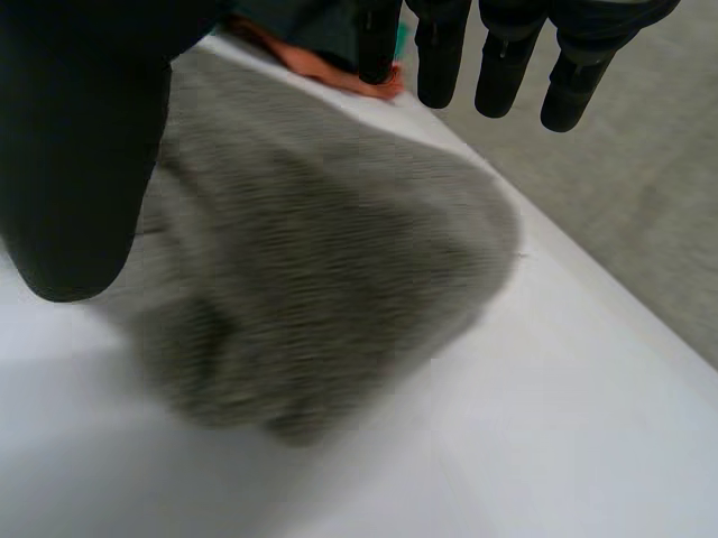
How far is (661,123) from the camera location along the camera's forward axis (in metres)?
0.58

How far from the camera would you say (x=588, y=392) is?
0.30 m

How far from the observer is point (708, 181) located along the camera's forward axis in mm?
552

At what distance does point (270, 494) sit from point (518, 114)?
2.333ft

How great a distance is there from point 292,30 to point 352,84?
0.341ft

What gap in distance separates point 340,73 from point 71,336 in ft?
1.50

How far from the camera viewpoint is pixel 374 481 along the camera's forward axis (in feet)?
0.55

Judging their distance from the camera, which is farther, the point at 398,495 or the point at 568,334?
the point at 568,334

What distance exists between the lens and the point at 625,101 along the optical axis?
61.0 cm

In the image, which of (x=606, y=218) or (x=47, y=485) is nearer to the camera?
(x=47, y=485)

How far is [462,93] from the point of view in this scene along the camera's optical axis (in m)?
0.78

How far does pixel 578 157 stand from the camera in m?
0.65

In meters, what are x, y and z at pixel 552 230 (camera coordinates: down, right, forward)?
(-0.050, 0.281, 0.628)

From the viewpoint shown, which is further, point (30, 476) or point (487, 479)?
point (487, 479)

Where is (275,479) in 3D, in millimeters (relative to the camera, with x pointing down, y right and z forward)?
(74, -28, 152)

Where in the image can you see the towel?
(327, 281)

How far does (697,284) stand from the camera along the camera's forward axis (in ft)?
1.84

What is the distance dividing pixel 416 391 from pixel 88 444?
0.13 m
